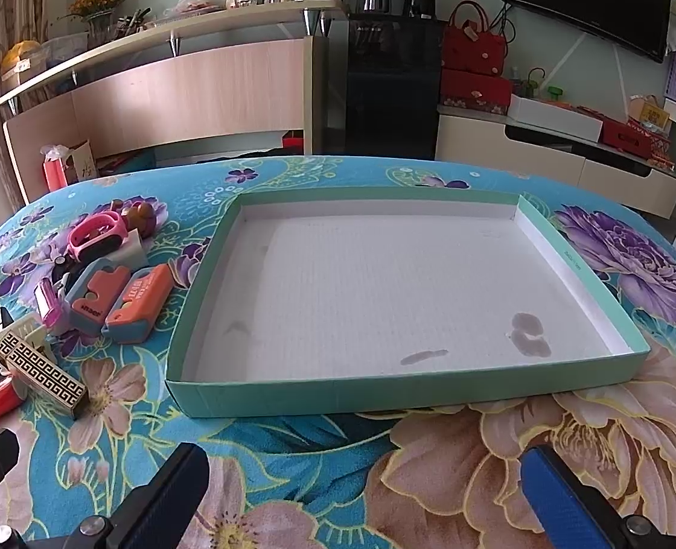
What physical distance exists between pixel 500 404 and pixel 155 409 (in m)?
0.20

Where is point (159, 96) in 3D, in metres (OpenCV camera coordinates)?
(-0.778, -0.812, 1.356)

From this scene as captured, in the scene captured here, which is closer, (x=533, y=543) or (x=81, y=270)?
(x=533, y=543)

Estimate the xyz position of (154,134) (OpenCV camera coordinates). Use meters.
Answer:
(-0.835, -0.673, 1.467)

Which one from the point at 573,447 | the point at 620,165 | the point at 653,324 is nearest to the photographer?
the point at 573,447

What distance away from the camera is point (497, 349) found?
8.59 inches

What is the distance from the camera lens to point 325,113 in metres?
1.42

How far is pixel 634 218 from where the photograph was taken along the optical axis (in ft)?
1.37

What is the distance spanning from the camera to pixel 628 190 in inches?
51.13

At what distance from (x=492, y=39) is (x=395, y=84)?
526 millimetres

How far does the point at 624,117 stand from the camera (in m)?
1.41

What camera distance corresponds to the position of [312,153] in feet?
3.56

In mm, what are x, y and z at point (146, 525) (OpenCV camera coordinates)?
(-45, 54, 61)

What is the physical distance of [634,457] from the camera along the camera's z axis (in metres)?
0.14

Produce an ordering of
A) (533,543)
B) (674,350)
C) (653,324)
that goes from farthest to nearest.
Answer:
(653,324) > (674,350) > (533,543)

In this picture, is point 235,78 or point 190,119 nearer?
point 235,78

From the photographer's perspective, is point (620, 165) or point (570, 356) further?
point (620, 165)

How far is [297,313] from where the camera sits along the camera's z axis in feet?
0.82

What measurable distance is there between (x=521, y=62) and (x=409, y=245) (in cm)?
160.8

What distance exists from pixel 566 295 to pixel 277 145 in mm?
1576

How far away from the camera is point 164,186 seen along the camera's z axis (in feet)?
1.50

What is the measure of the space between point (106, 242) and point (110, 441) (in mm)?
187

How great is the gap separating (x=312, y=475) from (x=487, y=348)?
0.14 m
